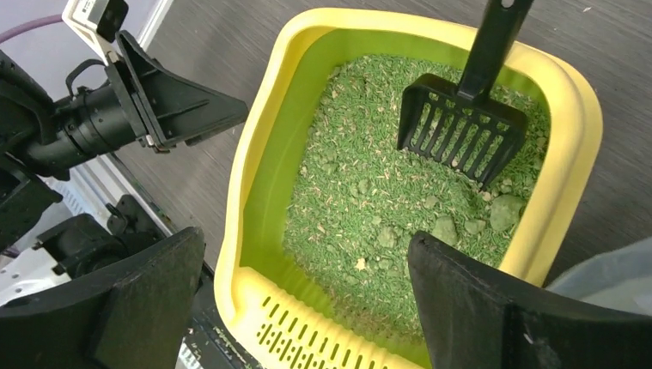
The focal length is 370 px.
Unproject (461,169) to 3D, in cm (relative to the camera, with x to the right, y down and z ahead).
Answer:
(13.2, -1.5, 36.9)

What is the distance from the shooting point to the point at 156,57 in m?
0.560

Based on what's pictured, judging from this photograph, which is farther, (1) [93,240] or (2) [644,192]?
(1) [93,240]

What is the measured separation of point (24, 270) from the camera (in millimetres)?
385

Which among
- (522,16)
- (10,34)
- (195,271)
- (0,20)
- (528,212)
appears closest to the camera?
(195,271)

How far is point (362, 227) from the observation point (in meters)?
0.409

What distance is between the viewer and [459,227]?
37.1 centimetres

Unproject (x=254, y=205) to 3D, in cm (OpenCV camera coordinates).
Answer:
(-7.7, 2.3, 39.6)

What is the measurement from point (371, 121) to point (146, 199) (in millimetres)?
371

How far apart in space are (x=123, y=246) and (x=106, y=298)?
44.4 cm

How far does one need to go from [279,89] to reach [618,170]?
31.1 centimetres

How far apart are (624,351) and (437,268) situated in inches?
2.61

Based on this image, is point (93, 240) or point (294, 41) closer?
point (294, 41)

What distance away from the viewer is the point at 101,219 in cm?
59.3

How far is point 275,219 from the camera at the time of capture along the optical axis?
0.443 m

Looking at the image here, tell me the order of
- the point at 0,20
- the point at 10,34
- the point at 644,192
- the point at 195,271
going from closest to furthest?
the point at 195,271
the point at 644,192
the point at 10,34
the point at 0,20

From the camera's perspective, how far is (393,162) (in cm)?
39.1

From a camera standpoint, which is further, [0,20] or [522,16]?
[0,20]

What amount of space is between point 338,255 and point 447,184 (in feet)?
0.471

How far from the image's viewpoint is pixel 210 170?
514mm

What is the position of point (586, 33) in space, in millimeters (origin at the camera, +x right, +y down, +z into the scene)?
(239, -138, 351)

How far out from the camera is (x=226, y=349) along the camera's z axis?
1.617 ft

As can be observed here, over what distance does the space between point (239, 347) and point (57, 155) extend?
0.320 m
